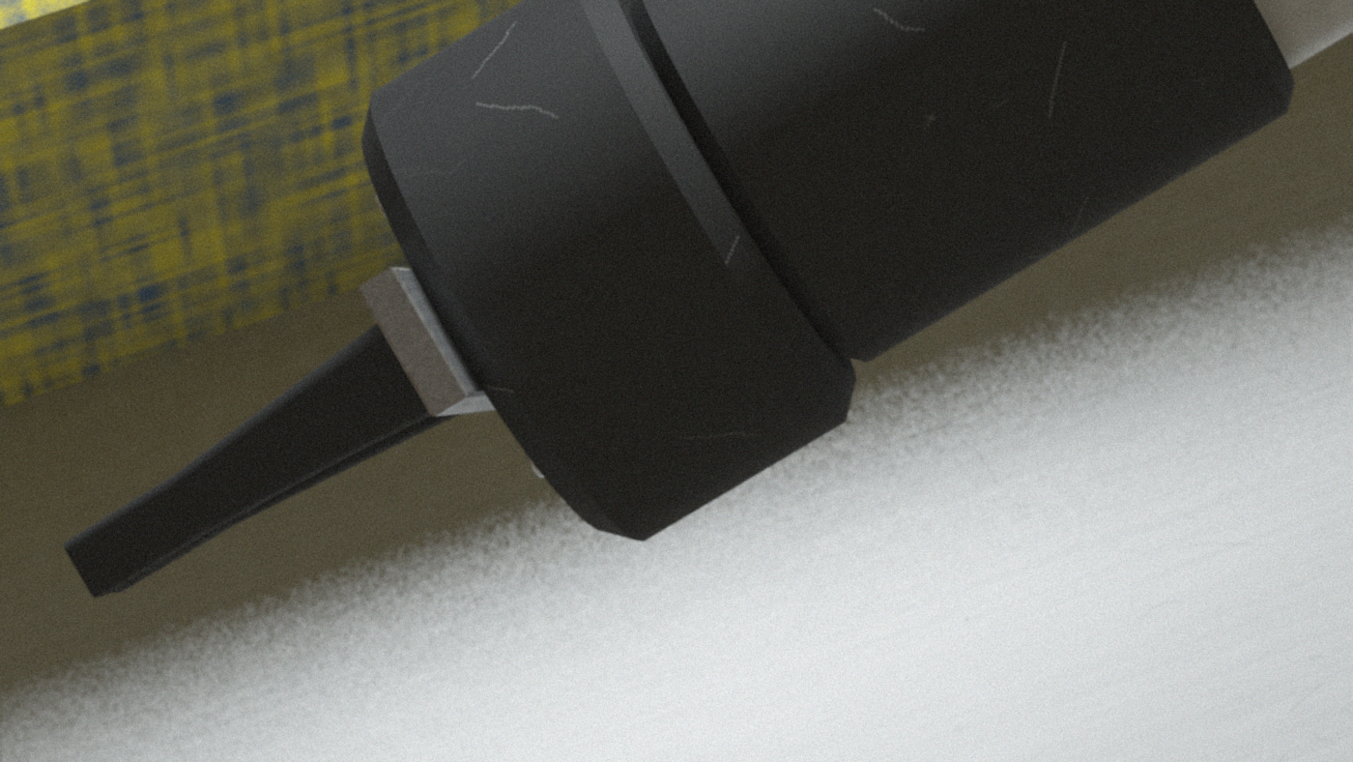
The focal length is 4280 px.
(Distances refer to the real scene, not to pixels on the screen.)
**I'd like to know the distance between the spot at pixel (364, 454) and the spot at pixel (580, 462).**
Estimated: 0.052 m.

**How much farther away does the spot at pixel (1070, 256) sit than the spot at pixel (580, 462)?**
It's 0.444 m farther away.

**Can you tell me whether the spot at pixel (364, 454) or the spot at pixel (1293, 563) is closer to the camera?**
It's the spot at pixel (364, 454).

